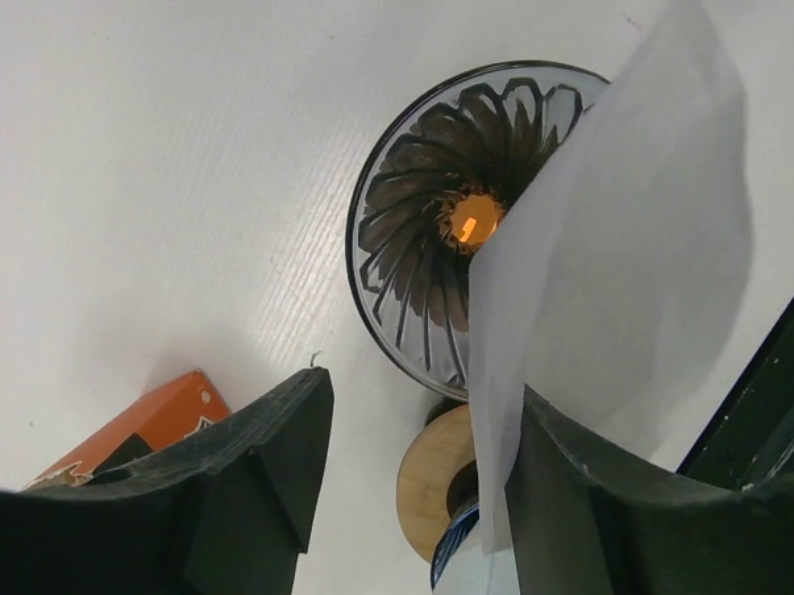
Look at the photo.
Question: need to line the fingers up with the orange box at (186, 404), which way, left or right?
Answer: The orange box at (186, 404)? left.

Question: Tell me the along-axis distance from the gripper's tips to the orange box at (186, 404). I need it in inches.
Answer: Around 3.4 inches to go.

